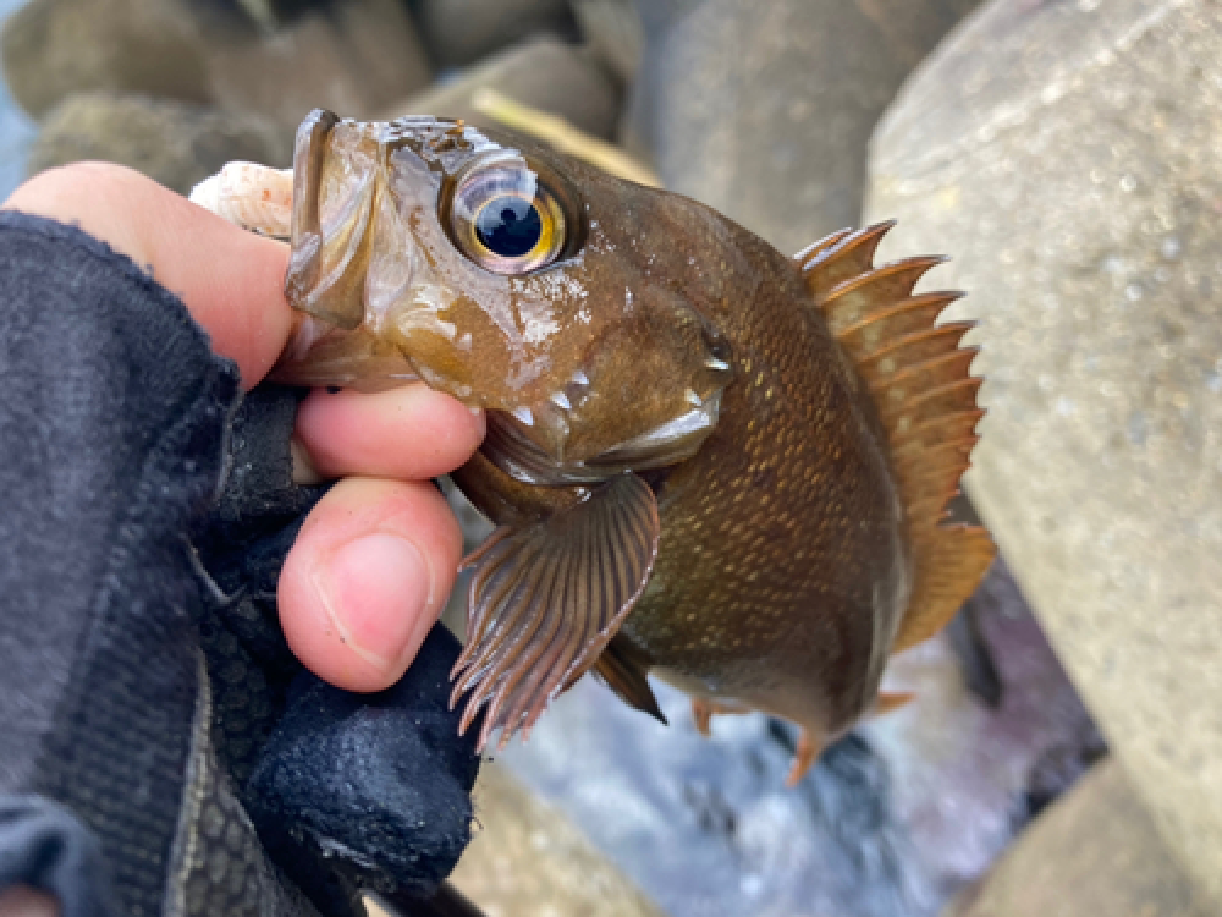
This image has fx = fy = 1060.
Could you figure out which of the surface at x=89, y=661 and the fish at x=651, y=424 is farther away? The fish at x=651, y=424 is deeper.
Would the surface at x=362, y=355 be more than 20 centimeters from the camera in this shot? No.
what is distance of the surface at x=624, y=377 to the camera
(in cm) I'd estimate 12.2 centimeters.
how far is it the surface at x=89, y=661 to the fish at x=651, y=424
(in cm) 6.4 centimeters
Depth of the surface at x=414, y=255 from the viewer? (in cm) I'd estimate 11.4 centimeters.
